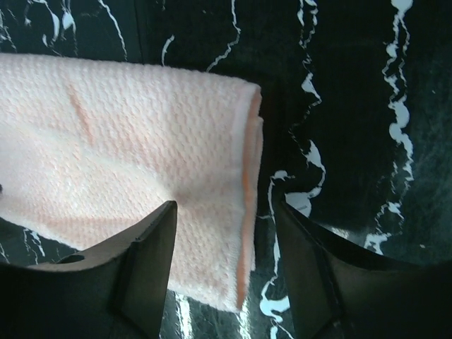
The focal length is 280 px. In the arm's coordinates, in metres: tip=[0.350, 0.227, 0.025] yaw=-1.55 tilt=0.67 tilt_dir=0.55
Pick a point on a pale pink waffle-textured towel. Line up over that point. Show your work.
Pale pink waffle-textured towel: at (106, 140)
Going straight down, the gripper lands at: (225, 208)
Error right in the picture ≈ -0.068 m
Error up in the picture ≈ 0.034 m
Picture right, in the arm's axes = (cos(yaw), sin(yaw)) = (cos(-1.55), sin(-1.55)) = (0.021, -1.000)
Picture up, in the arm's axes = (-sin(yaw), cos(yaw)) = (1.000, 0.021)
Move = error right × picture right + error up × picture up = -0.068 × (0.021, -1.000) + 0.034 × (1.000, 0.021) = (0.033, 0.069) m
Goal = tip + move = (0.350, 0.227) + (0.033, 0.069) = (0.383, 0.296) m
Distance to move = √(0.033² + 0.069²) = 0.076 m
Already lined up (within 0.02 m)? 0.076 ≥ 0.02, so no
